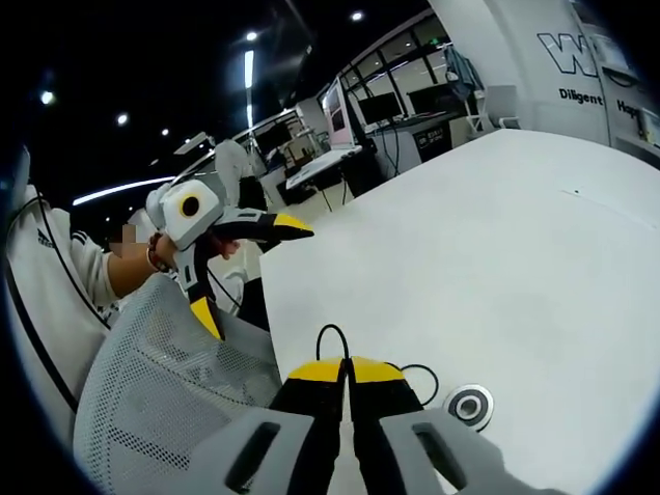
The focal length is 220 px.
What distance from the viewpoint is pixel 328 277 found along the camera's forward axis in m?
0.352

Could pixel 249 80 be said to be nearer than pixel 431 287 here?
No

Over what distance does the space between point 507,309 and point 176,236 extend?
0.367 meters

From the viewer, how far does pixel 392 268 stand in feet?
0.991

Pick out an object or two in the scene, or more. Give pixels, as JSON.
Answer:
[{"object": "thin black rubber ring", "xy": [332, 335]}]

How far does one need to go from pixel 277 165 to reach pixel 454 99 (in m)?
3.017

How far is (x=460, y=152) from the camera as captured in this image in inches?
23.71

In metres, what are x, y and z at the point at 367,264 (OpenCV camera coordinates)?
(0.059, 0.026, 0.336)

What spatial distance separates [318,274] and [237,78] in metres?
3.965

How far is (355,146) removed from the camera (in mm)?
624

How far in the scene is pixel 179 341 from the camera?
0.594 feet

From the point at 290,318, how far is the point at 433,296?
202mm

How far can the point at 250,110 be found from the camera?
12.926 feet

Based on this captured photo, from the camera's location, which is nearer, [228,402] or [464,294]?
[228,402]

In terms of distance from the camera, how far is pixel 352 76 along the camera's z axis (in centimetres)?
387.9

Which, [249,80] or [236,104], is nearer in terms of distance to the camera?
[249,80]

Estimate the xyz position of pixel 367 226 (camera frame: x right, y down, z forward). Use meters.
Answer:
(0.076, -0.042, 0.435)

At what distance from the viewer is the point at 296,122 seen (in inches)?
188.22
